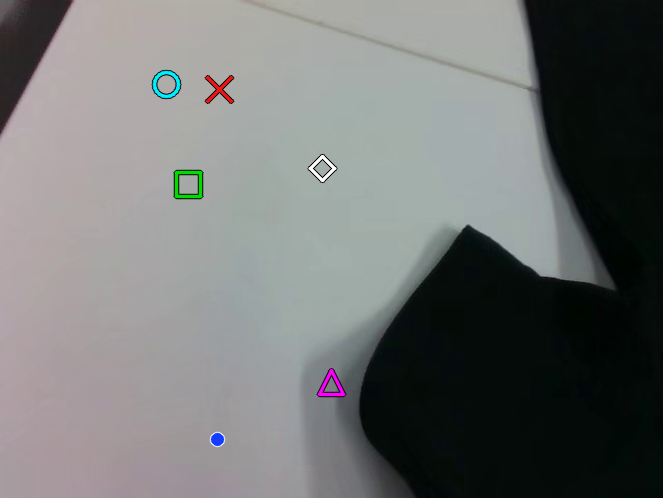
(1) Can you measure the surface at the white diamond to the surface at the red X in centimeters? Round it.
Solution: 6 cm
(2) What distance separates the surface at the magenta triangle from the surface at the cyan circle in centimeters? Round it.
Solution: 15 cm
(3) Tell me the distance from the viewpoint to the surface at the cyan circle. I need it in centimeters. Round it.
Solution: 29 cm
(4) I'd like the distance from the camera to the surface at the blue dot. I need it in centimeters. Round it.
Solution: 20 cm
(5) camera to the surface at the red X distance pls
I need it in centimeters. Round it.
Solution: 29 cm
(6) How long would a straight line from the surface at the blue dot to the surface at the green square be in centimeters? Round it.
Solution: 10 cm
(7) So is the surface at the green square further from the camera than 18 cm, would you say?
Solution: yep
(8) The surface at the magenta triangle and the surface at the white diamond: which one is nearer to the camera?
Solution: the surface at the magenta triangle
